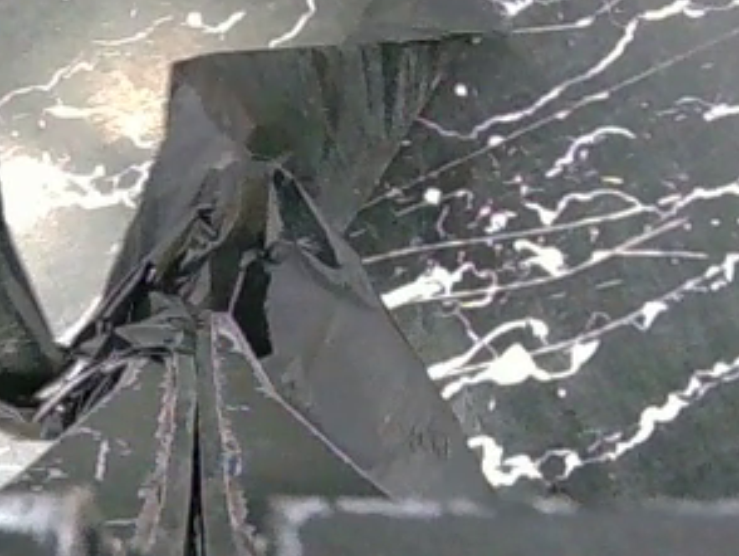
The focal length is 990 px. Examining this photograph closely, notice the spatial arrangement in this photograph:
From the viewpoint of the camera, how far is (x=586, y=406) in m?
0.438

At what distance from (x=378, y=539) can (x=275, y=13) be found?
0.435 meters

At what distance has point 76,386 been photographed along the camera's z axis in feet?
0.486

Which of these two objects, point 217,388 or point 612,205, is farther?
point 612,205

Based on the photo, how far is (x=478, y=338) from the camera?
0.439m

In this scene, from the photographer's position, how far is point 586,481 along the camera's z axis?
0.436m

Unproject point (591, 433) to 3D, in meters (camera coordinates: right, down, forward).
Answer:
(0.091, 0.065, 0.437)

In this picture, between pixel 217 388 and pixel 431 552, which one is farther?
pixel 217 388

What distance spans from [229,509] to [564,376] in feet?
1.220

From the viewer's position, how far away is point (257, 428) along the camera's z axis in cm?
9.9

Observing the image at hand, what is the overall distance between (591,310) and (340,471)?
1.190ft

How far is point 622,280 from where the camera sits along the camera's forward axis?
44.0 centimetres

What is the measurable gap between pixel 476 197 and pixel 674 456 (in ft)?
0.440

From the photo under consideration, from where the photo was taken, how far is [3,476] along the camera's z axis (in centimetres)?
43.8

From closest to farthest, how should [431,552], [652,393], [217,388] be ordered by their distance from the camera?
[431,552], [217,388], [652,393]

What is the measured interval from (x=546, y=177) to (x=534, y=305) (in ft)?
0.183

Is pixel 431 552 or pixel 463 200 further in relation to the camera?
pixel 463 200

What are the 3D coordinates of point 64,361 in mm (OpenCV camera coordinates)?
(-47, 13, 149)

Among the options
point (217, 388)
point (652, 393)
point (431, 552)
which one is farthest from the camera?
point (652, 393)

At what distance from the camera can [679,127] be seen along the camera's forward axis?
44.3 centimetres

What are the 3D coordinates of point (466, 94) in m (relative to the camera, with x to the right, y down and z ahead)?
(0.042, -0.082, 0.445)

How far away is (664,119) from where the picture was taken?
444mm

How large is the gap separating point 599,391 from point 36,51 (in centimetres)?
29.7
